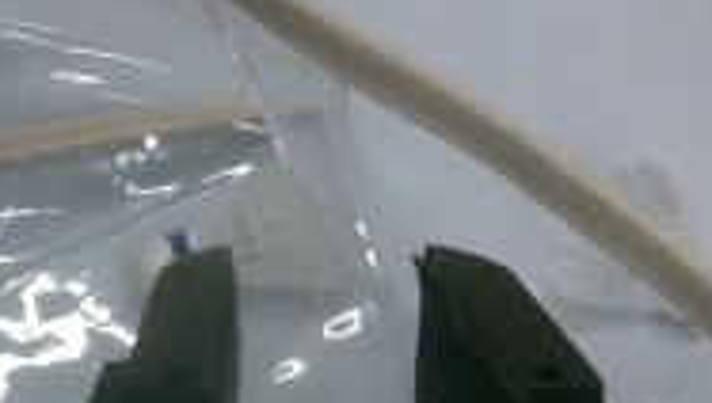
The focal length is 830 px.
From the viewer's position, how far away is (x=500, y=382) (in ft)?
0.260

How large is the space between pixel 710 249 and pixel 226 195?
23.0cm

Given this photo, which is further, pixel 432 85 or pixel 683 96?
pixel 683 96

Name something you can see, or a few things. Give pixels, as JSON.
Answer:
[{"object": "shuttlecock", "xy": [180, 252]}]

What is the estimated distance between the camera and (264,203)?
325 millimetres

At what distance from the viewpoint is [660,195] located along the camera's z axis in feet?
1.156

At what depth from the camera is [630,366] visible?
368 mm

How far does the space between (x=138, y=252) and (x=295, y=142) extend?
0.259 ft

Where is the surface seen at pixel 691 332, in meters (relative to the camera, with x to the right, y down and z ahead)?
(0.147, 0.059, 0.385)

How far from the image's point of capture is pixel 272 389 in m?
0.305

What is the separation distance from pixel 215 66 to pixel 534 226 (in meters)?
0.153

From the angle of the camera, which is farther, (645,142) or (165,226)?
(645,142)

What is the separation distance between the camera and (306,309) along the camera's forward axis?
0.319m

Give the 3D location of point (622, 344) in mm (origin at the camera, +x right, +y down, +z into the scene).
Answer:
(113, 62, 370)

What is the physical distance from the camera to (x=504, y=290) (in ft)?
0.320

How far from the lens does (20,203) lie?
0.939ft

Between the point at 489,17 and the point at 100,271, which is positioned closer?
the point at 100,271

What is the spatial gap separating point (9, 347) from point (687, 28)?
0.353 m
